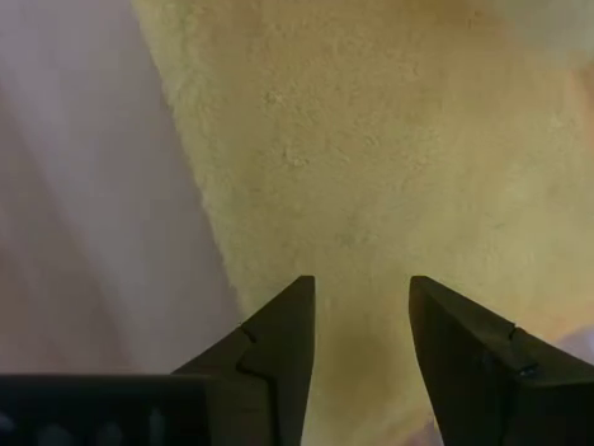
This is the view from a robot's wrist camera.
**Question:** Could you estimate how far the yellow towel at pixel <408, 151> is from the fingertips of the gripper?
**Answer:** It's 5.1 centimeters.

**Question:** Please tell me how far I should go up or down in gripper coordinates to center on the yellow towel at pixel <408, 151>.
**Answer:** Shift 2.9 centimeters up.

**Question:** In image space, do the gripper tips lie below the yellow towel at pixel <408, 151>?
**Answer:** Yes.

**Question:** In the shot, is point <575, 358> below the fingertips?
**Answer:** Yes.

